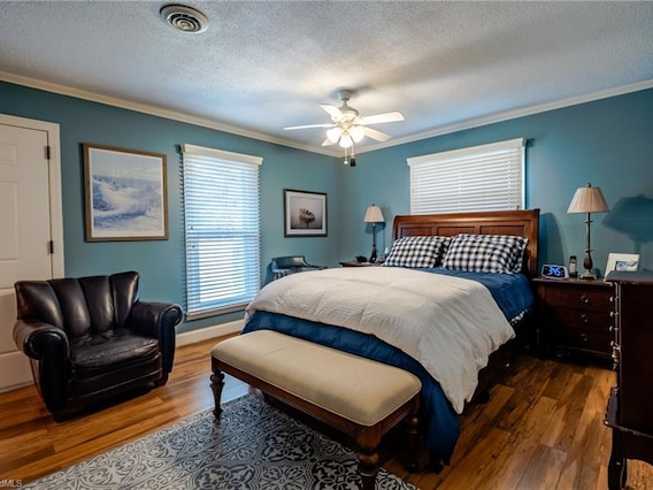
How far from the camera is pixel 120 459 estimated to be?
6.55ft

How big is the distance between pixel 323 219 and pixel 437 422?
159 inches

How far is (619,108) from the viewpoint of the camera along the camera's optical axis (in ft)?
10.3

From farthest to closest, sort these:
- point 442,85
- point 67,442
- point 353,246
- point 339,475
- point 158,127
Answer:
point 353,246 > point 158,127 > point 442,85 > point 67,442 > point 339,475

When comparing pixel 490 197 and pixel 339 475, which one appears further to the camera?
pixel 490 197

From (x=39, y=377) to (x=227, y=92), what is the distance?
267 cm

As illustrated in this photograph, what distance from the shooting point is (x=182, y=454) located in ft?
6.62

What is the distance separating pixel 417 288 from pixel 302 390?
1011 mm

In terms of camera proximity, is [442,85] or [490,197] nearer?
[442,85]

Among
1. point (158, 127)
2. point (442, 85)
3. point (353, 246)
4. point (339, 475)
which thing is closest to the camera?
point (339, 475)

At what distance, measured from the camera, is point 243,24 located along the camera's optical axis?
2171 mm

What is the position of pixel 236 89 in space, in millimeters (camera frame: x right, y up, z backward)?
(-823, 1432, -3162)

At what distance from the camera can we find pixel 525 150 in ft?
12.2

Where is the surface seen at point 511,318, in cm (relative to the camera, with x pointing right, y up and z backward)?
(151, -59, -270)

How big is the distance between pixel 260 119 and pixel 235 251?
5.48 ft

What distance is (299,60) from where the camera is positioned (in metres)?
2.61

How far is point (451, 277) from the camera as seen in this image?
269cm

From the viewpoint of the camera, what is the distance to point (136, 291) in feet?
10.9

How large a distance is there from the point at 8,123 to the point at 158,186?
1.22m

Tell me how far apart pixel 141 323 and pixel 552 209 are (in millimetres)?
4226

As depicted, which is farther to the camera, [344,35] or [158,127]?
[158,127]

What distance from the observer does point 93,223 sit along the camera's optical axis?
3370mm

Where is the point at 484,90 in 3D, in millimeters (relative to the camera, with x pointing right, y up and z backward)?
(1513, 1475, -3172)
